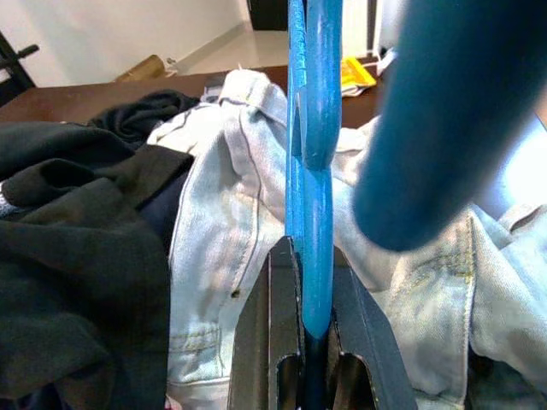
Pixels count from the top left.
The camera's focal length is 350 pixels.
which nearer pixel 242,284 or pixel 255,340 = pixel 255,340
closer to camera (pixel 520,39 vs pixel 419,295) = pixel 520,39
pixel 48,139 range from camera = 22.6 cm
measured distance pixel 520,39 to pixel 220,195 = 16.1 cm
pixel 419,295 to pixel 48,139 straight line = 24.4 cm
